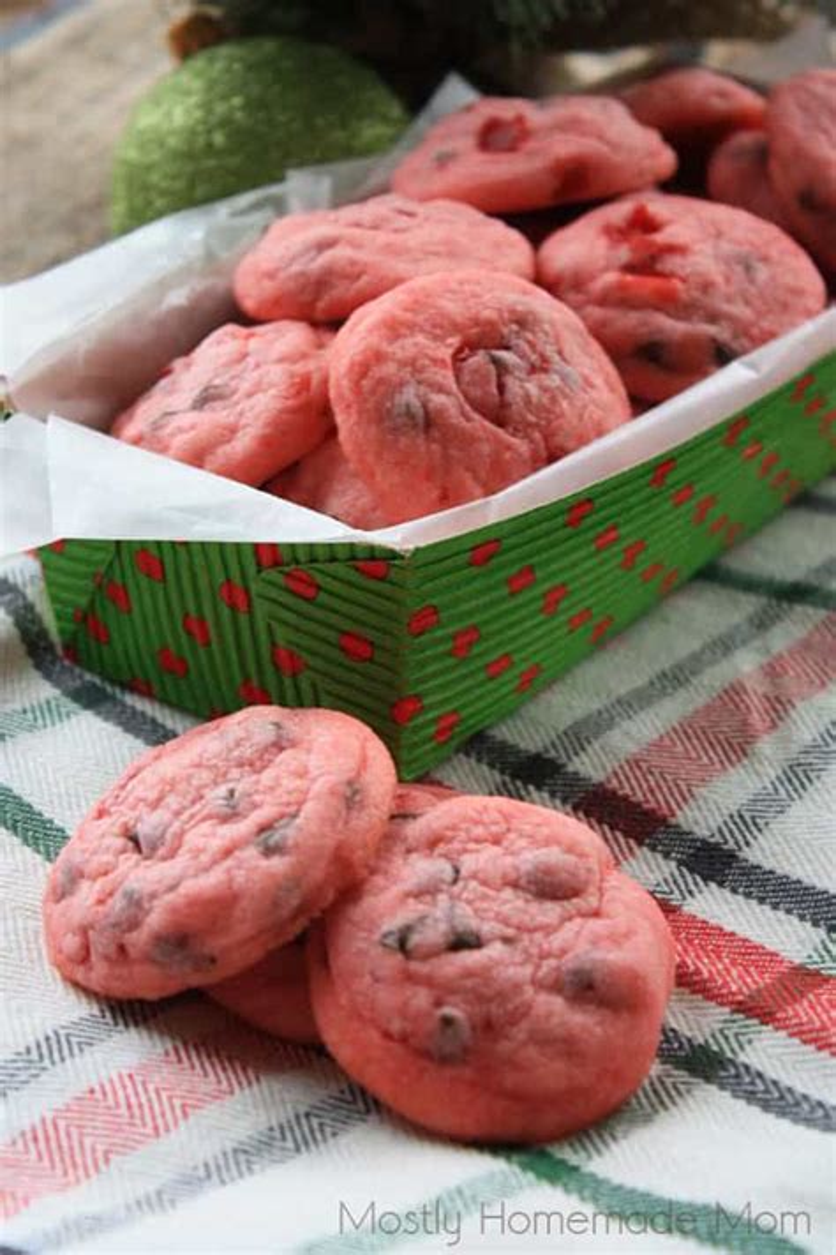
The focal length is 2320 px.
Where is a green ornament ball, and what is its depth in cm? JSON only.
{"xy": [246, 126], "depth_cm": 60.3}
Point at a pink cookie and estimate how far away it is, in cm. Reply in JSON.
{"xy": [492, 975], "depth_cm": 38.5}
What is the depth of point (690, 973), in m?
0.423
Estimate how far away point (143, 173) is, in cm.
60.8
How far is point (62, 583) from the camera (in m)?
0.500
